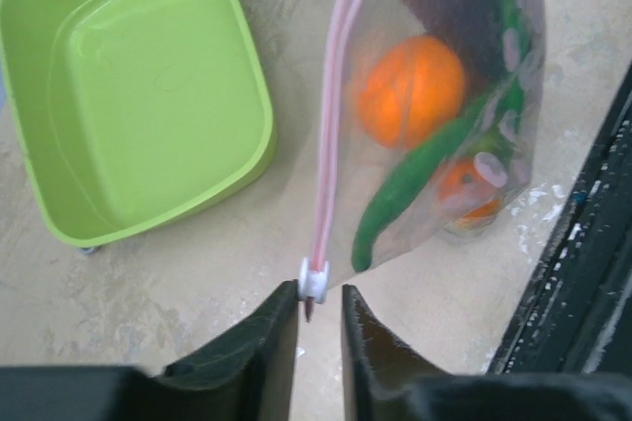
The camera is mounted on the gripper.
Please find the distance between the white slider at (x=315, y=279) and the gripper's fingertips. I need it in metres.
0.014 m.
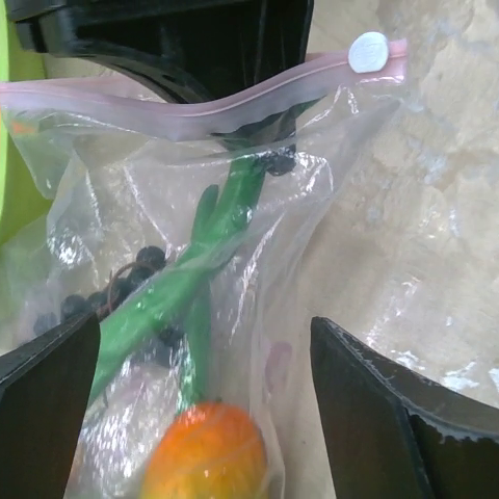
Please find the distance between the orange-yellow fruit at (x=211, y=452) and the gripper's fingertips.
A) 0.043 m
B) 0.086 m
B
